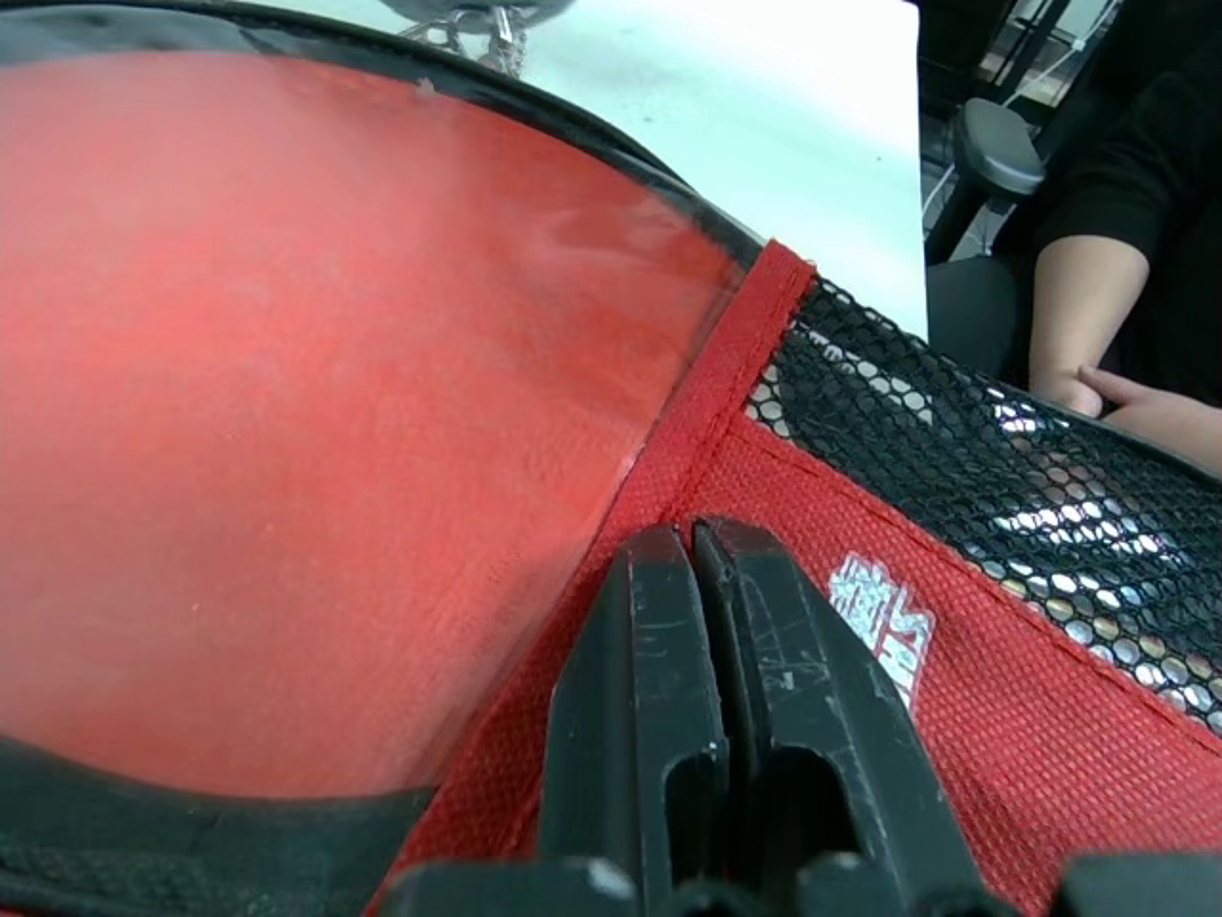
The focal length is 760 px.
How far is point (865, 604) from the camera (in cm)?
10.8
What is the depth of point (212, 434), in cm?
10.4
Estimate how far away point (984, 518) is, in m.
0.122
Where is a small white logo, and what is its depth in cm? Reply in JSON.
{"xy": [883, 621], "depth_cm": 10.7}
